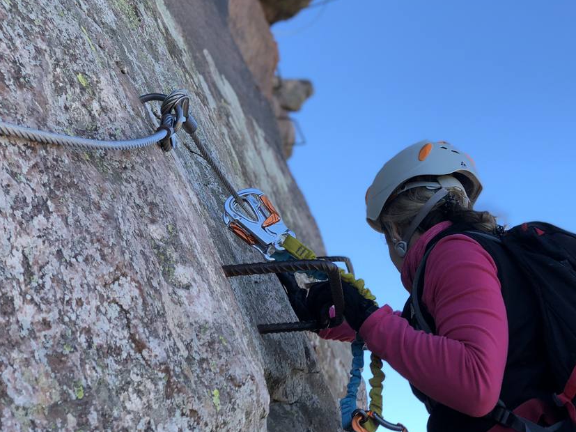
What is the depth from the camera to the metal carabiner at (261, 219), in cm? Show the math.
Edges: (227, 197), (275, 258)
Real size parallel to the image plane ≈ 31.6 cm
Size in pixels = √((275 - 227)² + (258 - 197)²) = 78 px
Focal length ≈ 780 px
Distance = focal length × real size / size in pixels = 780 × 31.6 / 78 = 316.0 cm
